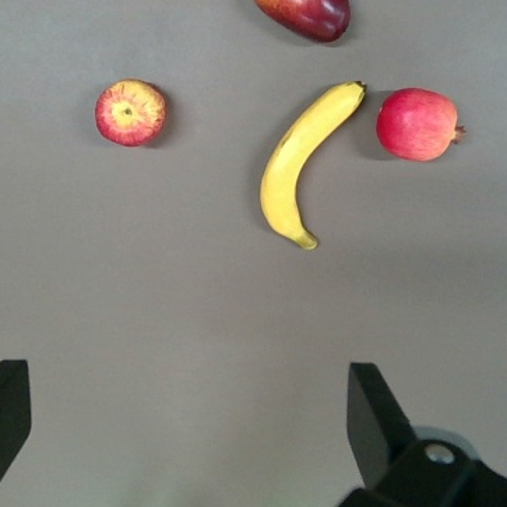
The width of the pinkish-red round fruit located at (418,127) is 3.5 inches.
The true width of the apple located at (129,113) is 2.8 inches.
